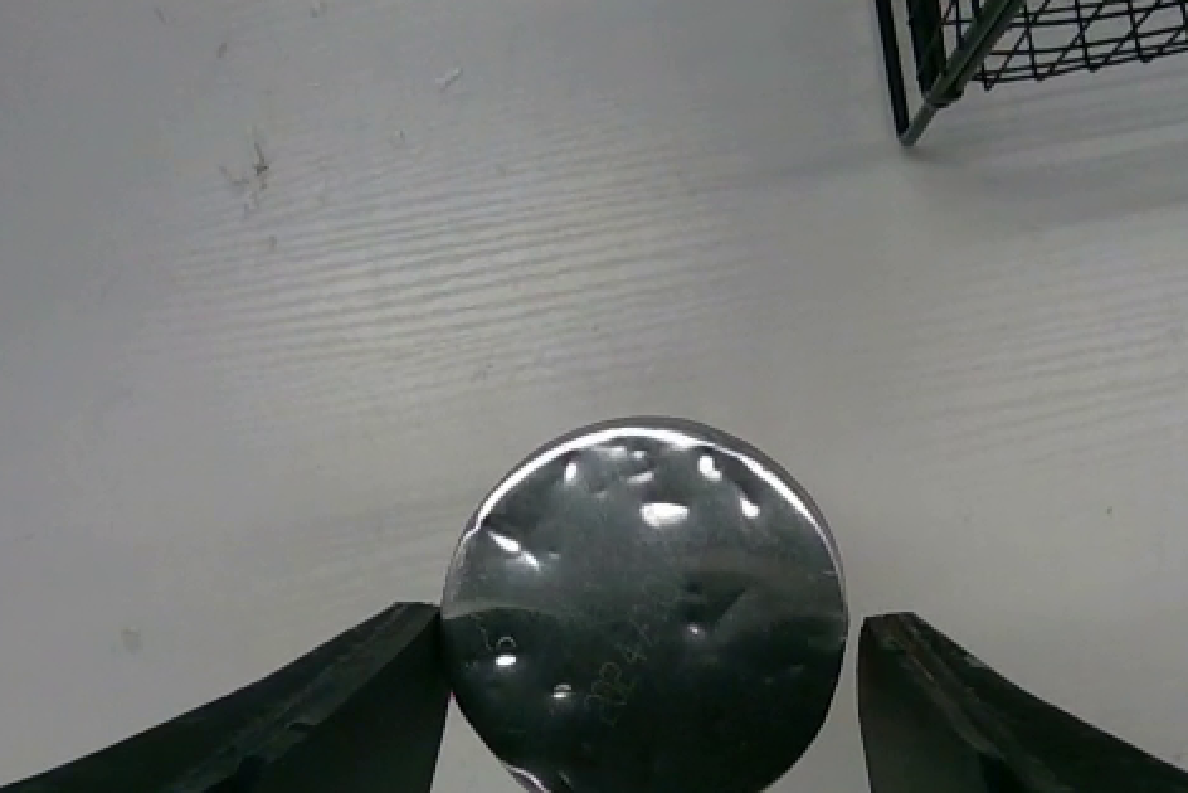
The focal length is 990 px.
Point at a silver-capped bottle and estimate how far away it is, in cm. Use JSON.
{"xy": [645, 620], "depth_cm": 13.2}
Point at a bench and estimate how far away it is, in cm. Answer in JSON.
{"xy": [270, 275], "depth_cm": 28.1}
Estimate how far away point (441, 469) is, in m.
0.283
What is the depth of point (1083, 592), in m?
0.283
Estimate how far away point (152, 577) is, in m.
0.284
